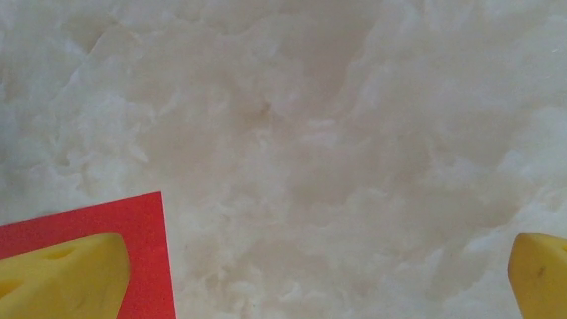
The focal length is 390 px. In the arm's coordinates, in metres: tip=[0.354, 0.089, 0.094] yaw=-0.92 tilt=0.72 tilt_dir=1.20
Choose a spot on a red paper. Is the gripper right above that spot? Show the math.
Red paper: pixel (147, 311)
Where the gripper would land: (399, 212)
Gap right in the picture ≈ -0.143 m
Gap up in the picture ≈ -0.061 m
Picture right, in the arm's axes = (cos(yaw), sin(yaw)) = (cos(-0.92), sin(-0.92)) = (0.606, -0.796)
Picture up, in the arm's axes = (-sin(yaw), cos(yaw)) = (0.796, 0.606)
Move = gap right × picture right + gap up × picture up = -0.143 × (0.606, -0.796) + (-0.061) × (0.796, 0.606) = (-0.135, 0.077) m
Goal = tip + move = (0.354, 0.089) + (-0.135, 0.077) = (0.219, 0.166) m
Length of the move = √((-0.135)² + 0.077²) = 0.155 m
Lined up (within 0.02 m)? 0.155 ≥ 0.02, so no
